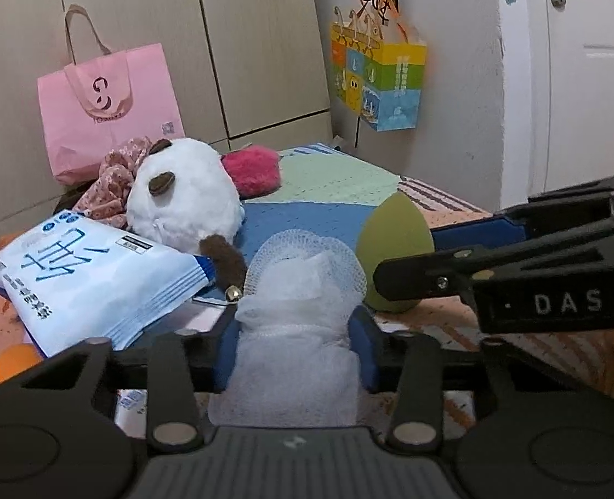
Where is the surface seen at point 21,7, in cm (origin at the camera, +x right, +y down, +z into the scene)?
(-67.1, -55.6, 65.7)

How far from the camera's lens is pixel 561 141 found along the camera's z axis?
2.450 feet

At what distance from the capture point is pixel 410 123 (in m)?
0.859

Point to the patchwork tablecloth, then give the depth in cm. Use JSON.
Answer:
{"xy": [319, 216], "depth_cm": 29.3}

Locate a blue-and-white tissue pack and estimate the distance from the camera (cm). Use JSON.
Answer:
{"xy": [95, 282], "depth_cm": 15.4}

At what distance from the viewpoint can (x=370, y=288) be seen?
19.2 centimetres

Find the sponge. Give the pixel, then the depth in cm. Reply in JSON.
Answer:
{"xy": [382, 238], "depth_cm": 18.8}

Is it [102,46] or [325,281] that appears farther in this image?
[102,46]

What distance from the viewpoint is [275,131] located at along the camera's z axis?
45.37 inches

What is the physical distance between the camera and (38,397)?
6.3 cm

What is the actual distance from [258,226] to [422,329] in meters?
0.149

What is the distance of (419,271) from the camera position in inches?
6.27

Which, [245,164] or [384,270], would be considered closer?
[384,270]

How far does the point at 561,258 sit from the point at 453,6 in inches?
29.47

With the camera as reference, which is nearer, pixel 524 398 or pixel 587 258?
pixel 524 398

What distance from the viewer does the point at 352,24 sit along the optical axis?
0.816 metres

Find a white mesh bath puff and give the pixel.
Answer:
(303,276)

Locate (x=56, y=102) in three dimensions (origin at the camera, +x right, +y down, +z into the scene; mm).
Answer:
(-554, -317, 741)

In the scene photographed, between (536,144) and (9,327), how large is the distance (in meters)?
0.876

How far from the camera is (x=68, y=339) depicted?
0.130 m

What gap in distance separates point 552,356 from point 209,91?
1033mm
